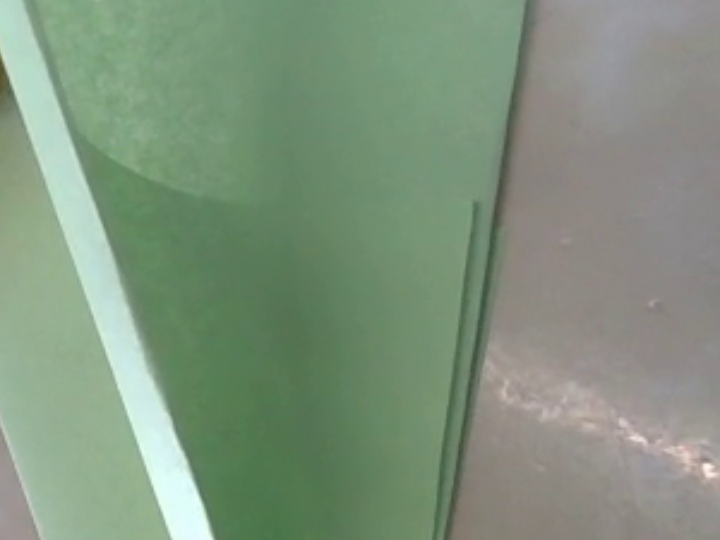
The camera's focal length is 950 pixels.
the paper near (294, 243) depth value = 4.2 inches
camera-to-pixel (195, 94) distance = 4.7 inches
range to pixel (579, 10) = 3.8 inches
measured depth of pixel (582, 190) = 3.6 inches
